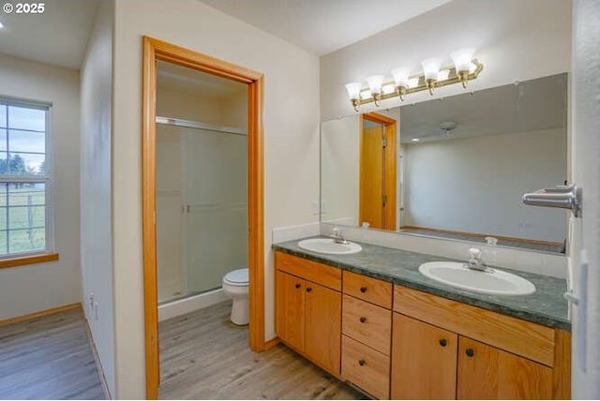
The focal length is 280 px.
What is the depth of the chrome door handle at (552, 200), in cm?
54.8
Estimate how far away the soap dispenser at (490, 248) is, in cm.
164.5
